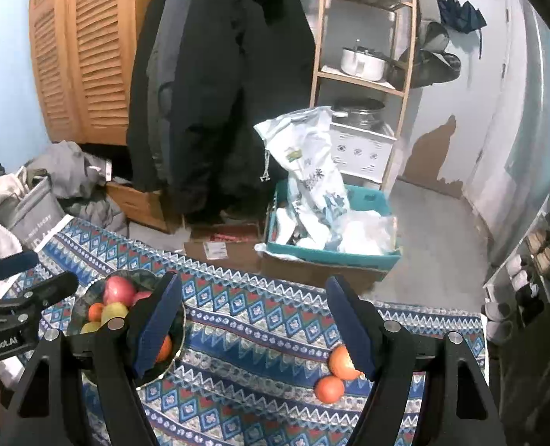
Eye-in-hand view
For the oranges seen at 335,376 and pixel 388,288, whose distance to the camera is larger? pixel 388,288
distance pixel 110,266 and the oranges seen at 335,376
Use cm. 50.1
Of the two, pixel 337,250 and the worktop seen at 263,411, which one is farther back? pixel 337,250
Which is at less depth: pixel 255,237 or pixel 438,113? pixel 255,237
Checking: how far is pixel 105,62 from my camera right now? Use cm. 50.1
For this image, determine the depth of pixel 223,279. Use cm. 44.6
